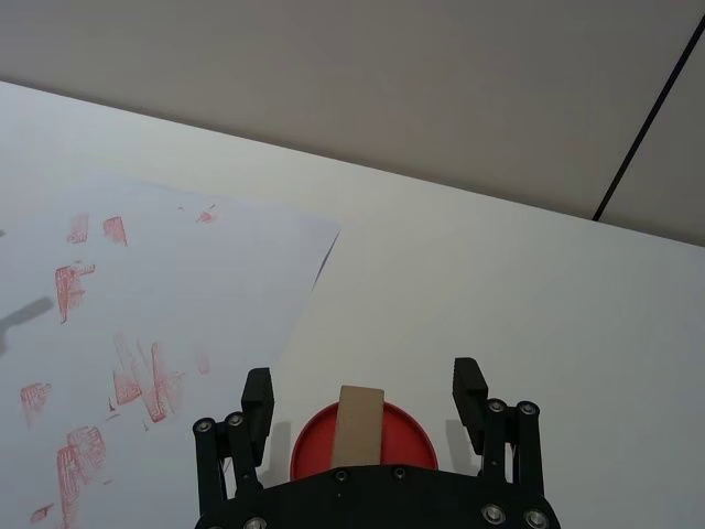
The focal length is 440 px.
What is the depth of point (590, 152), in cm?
30.2
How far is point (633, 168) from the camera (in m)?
0.300
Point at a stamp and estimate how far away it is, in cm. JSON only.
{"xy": [359, 425], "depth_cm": 16.6}
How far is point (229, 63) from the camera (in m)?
0.349
